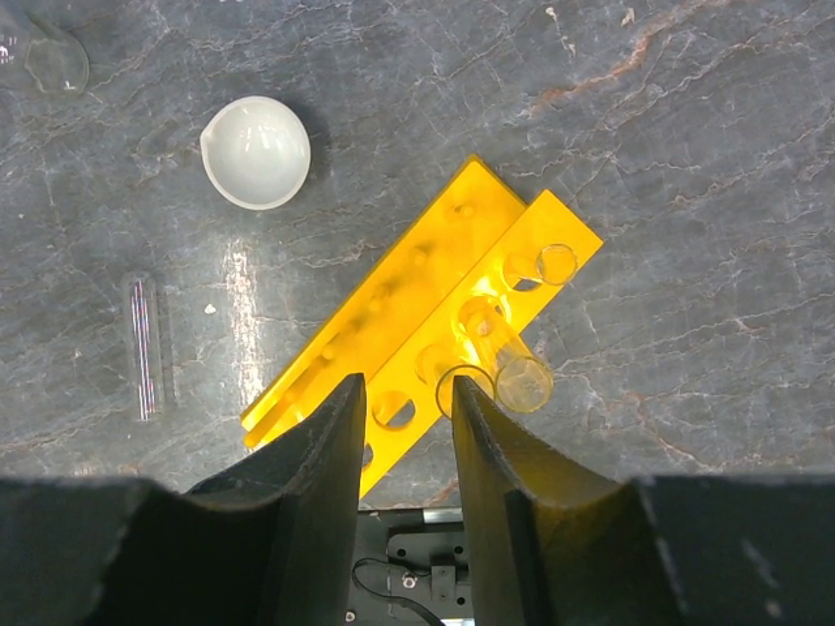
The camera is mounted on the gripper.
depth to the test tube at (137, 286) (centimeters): 33.8
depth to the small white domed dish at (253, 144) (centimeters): 31.0
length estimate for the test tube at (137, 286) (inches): 4.0
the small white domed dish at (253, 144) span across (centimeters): 6.5
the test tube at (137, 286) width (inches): 0.9
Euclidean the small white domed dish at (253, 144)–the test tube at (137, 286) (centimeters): 12.5
